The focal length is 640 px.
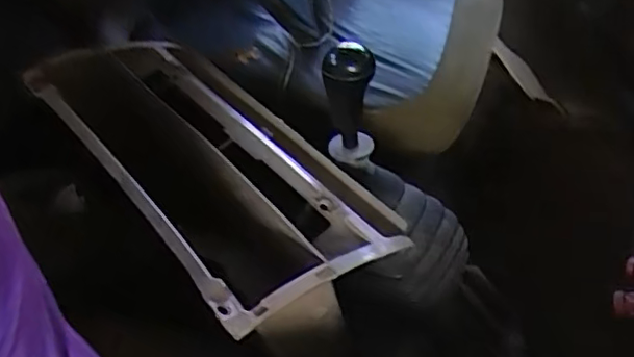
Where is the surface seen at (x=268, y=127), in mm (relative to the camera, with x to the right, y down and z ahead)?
(-49, -51, 632)

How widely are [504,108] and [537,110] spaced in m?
0.061

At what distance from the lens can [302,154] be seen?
611mm

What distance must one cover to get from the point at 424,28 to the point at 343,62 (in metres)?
0.305

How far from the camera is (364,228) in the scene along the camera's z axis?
534 mm

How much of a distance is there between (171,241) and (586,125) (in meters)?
0.904

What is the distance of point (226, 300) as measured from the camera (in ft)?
1.540

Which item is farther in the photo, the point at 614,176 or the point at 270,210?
the point at 614,176

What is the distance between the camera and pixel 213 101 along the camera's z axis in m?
0.651

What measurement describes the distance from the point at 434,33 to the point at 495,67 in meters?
0.362

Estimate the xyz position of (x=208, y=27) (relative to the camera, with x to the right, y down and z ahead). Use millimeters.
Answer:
(-142, -198, 836)

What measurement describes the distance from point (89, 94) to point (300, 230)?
0.989ft

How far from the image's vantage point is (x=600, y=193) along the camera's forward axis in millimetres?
1221

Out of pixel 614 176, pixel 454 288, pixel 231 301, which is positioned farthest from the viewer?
pixel 614 176

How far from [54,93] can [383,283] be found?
373mm

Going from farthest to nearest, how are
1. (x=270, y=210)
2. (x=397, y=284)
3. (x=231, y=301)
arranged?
(x=397, y=284)
(x=270, y=210)
(x=231, y=301)

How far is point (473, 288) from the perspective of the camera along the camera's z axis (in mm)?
710

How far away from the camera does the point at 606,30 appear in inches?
32.93

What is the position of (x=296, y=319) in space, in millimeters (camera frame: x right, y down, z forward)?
(-16, 111, 504)

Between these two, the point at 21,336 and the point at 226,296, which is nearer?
the point at 21,336

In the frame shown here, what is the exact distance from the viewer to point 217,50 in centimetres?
84.2

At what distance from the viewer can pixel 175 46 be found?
0.711 metres

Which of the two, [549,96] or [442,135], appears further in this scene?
[549,96]
